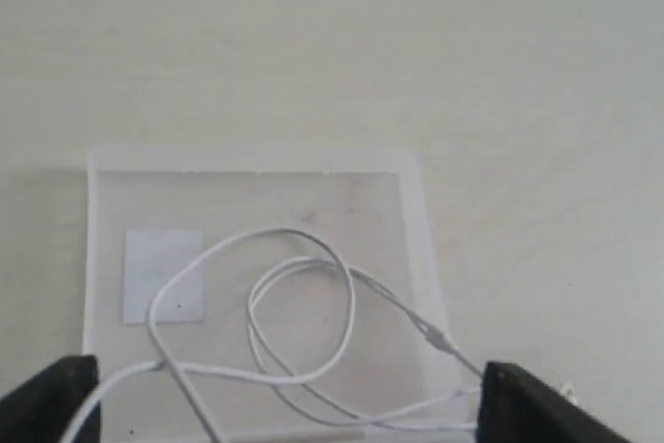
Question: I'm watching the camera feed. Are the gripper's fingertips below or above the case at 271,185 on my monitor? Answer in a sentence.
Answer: The gripper's fingertips appear below the case at 271,185 in the image.

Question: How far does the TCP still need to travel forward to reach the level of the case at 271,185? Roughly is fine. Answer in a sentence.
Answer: The fingertips would come level with the case at 271,185 after a forward move of 106 mm.

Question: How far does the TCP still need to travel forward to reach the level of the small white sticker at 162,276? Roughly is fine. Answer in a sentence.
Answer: The fingertips would come level with the small white sticker at 162,276 after a forward move of 77 mm.

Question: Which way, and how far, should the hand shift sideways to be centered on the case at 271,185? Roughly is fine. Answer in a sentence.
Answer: To be in line with the case at 271,185, the fingertips should slide 9 mm left.

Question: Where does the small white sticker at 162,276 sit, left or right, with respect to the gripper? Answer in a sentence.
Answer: For alignment with the small white sticker at 162,276, the direction of travel is left.

